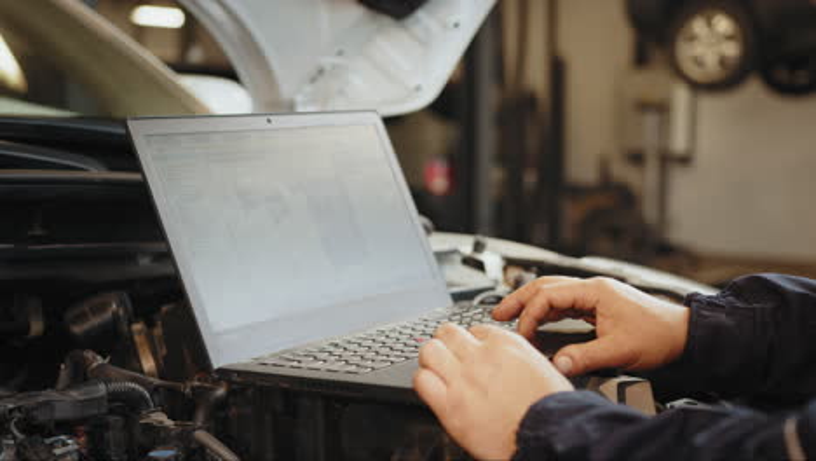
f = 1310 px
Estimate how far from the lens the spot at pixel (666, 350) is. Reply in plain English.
The depth of the spot at pixel (666, 350) is 106.8 centimetres.
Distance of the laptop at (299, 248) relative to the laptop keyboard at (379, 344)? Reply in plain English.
Straight-line distance, the laptop keyboard at (379, 344) to the laptop at (299, 248): 12.0 centimetres.
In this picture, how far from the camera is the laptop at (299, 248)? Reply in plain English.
The distance from the camera to the laptop at (299, 248) comes out to 113.0 centimetres.
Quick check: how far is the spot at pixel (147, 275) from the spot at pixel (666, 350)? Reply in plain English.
A string stretched from the spot at pixel (147, 275) to the spot at pixel (666, 350) would measure 47.5 centimetres.
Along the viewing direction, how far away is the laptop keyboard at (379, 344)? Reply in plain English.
Seen from the camera, the laptop keyboard at (379, 344) lies at a depth of 107.2 centimetres.
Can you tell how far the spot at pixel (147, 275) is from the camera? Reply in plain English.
The spot at pixel (147, 275) appears at a camera distance of 120.3 centimetres.
